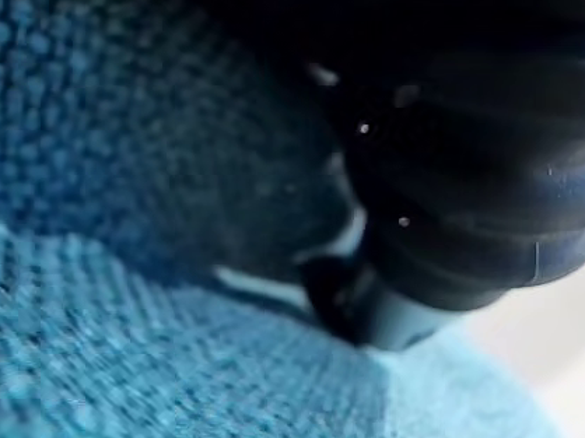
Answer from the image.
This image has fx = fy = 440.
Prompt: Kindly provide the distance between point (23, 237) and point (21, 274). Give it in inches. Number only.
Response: 0.4

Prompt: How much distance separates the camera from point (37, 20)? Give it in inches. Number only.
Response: 2.8

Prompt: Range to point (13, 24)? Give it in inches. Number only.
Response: 2.7

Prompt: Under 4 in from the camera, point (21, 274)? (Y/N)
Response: Y

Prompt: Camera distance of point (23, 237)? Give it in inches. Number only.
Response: 2.7

